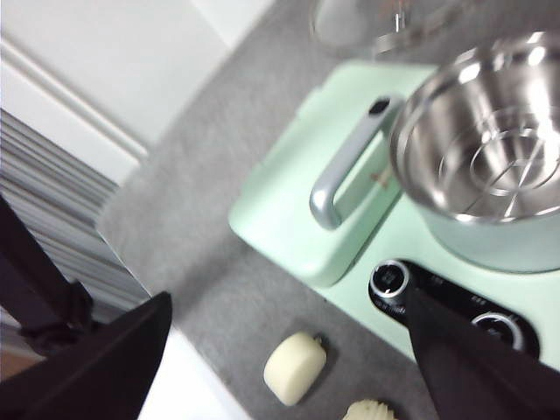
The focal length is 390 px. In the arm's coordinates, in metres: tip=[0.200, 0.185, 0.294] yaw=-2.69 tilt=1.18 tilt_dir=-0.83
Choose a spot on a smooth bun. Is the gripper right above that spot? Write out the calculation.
Smooth bun: pixel (295, 368)
Where the gripper would land: below the image
Gap right in the image ~ -0.141 m
Gap up in the image ~ 0.071 m
Image right, in the arm's axes = (cos(yaw), sin(yaw)) = (cos(-2.69), sin(-2.69)) = (-0.900, -0.436)
Image up, in the arm's axes = (-sin(yaw), cos(yaw)) = (0.436, -0.900)
Move = gap right * image right + gap up * image up = -0.141 * (-0.900, -0.436) + 0.071 * (0.436, -0.900) = (0.158, -0.002) m
New position = tip + move = (0.200, 0.185) + (0.158, -0.002) = (0.358, 0.183) m
Distance to move = sqrt(0.158**2 + (-0.002)**2) = 0.158 m
Lined up (within 0.02 m)? 0.158 >= 0.02, so no
